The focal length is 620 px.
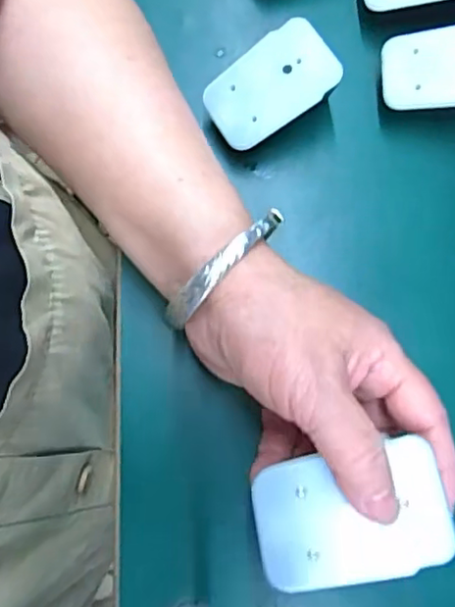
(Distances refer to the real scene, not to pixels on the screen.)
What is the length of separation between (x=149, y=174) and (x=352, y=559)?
0.163m

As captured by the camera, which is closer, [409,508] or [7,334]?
[7,334]

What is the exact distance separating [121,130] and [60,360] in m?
0.093

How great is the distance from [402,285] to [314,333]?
4.50 inches

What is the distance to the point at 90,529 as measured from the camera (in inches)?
12.52

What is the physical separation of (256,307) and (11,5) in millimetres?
159

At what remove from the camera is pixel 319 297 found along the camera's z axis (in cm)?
23.9

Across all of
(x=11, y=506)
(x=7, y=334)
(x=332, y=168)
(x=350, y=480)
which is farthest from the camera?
(x=332, y=168)

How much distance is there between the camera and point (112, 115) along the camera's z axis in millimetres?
249

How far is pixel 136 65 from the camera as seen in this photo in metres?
0.253

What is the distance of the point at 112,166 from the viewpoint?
25.5cm

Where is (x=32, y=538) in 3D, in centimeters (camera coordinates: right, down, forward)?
(-7.7, 9.1, 27.0)

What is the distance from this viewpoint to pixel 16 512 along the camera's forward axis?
0.832 ft

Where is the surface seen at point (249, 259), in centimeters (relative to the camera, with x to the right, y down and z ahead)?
(0.9, -1.8, 24.0)

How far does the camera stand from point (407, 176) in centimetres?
33.6

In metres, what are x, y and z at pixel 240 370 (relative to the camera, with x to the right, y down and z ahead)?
(0.005, 0.023, 0.238)

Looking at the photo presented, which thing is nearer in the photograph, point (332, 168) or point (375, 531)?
point (375, 531)

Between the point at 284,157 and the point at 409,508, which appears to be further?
the point at 284,157

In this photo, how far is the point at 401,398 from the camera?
0.823ft

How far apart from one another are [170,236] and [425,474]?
0.133 m

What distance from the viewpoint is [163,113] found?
24.9 cm

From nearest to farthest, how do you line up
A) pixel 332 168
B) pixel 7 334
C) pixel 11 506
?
pixel 7 334 < pixel 11 506 < pixel 332 168

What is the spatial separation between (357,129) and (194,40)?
4.32 inches
